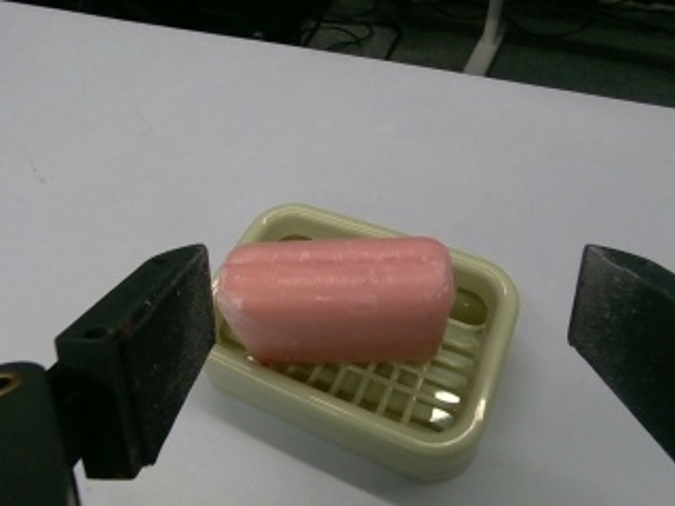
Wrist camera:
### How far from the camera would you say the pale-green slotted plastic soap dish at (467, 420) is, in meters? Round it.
0.15 m

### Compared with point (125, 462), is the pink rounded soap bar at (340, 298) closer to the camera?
No

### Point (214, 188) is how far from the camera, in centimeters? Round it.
28 cm

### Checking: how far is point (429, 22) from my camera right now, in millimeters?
1609 mm

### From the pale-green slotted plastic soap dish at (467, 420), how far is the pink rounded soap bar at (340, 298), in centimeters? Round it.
6 cm

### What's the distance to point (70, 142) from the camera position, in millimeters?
315 mm

